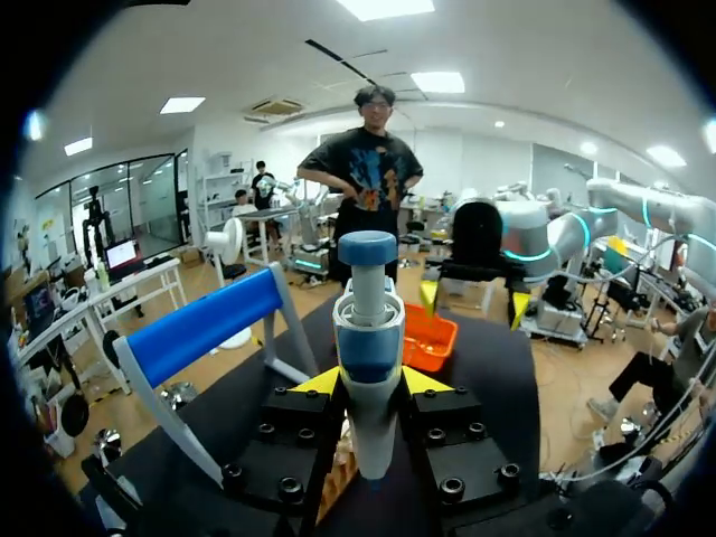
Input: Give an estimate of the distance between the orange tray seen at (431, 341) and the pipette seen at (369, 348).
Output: Somewhere around 23.3 in.
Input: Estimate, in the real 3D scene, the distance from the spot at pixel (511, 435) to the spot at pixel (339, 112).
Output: About 183.4 in, straight-line.
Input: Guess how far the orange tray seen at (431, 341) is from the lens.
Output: 24.5 in, roughly.
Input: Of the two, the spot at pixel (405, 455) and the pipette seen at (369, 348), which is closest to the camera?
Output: The pipette seen at (369, 348) sits closer.
